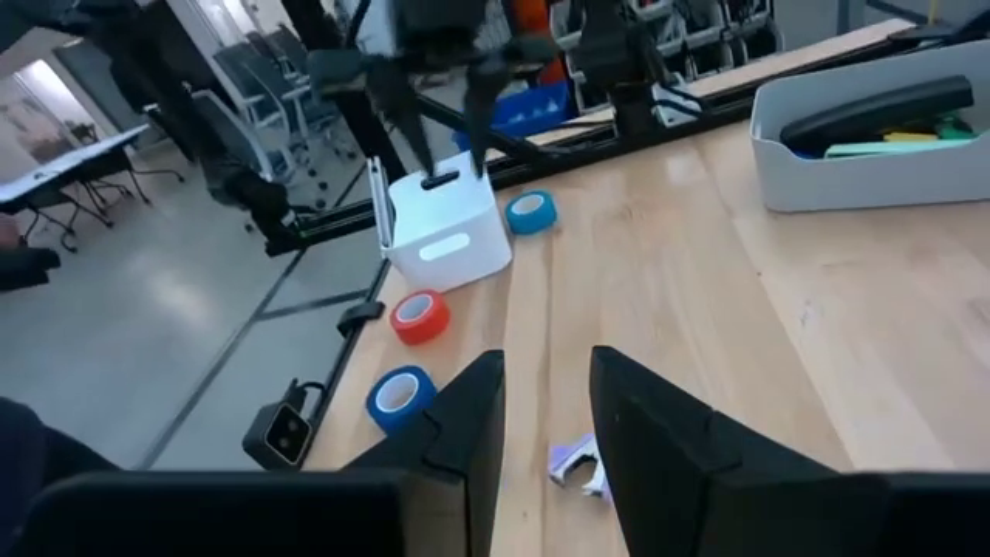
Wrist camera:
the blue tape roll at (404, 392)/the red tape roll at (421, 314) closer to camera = blue tape roll
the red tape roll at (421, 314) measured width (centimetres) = 6
